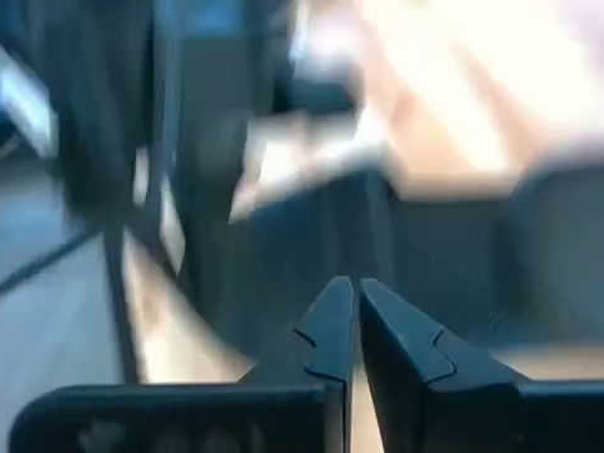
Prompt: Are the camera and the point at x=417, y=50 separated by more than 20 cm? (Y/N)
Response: Y

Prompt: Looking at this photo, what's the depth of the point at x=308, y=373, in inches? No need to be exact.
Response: 2

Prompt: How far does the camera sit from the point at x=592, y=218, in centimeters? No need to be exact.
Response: 22

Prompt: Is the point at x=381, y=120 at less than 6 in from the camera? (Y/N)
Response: N

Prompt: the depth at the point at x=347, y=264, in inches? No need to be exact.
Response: 11

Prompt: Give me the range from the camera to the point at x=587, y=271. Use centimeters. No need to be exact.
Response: 21

